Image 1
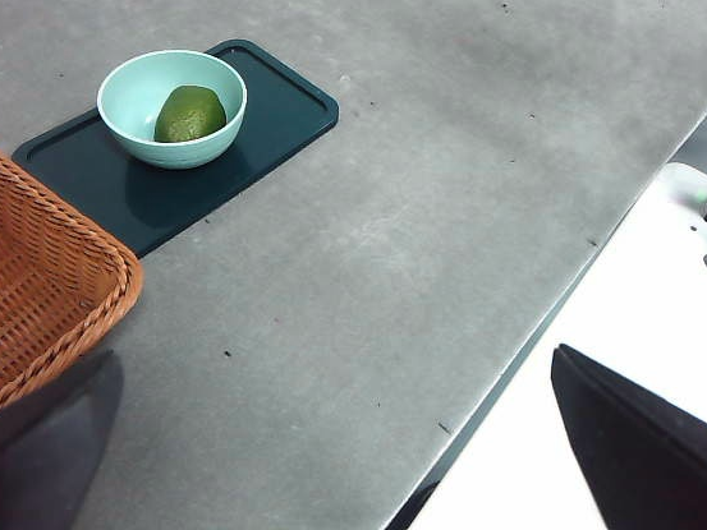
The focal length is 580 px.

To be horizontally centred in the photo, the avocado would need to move right.
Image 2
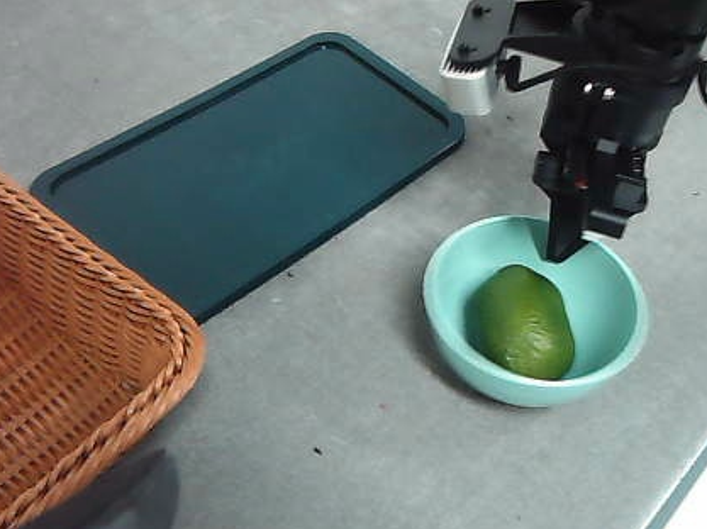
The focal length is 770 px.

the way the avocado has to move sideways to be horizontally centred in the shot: left.
